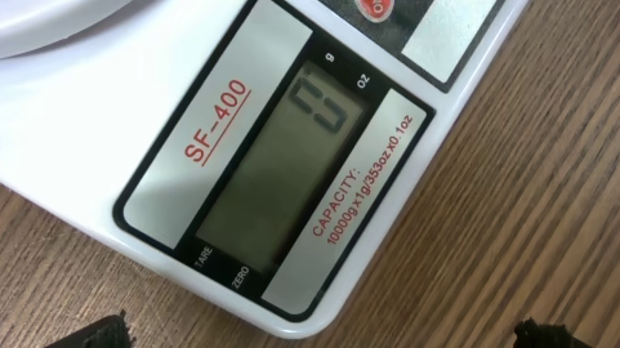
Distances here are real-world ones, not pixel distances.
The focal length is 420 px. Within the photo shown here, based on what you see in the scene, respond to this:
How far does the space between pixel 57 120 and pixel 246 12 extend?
5.1cm

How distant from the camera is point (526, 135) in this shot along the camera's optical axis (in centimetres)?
13.0

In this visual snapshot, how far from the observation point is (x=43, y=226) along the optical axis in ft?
0.403

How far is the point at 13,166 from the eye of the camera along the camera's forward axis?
100mm

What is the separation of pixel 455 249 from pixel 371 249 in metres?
0.033

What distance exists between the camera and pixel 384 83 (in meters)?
0.110

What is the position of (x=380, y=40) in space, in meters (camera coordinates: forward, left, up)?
(0.110, -0.019, 0.035)

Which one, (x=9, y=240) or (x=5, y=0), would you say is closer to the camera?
(x=5, y=0)

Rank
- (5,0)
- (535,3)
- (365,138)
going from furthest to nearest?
(535,3) > (365,138) > (5,0)

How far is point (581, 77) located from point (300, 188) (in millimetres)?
100

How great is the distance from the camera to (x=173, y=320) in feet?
0.405

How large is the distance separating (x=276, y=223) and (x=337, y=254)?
0.059ft

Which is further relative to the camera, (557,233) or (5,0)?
(557,233)

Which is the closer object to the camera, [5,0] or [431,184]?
[5,0]

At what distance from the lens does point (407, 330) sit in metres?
0.126

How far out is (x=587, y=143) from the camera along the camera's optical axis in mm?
130

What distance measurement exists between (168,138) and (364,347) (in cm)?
8.3

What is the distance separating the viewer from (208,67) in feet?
0.339

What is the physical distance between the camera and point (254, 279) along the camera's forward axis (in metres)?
0.106

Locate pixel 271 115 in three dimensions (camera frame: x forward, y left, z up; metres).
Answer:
(0.106, 0.009, 0.014)

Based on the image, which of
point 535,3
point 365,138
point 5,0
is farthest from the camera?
point 535,3

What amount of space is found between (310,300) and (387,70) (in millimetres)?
64

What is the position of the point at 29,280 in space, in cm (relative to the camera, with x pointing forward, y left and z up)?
(12.2, 8.0, -3.1)
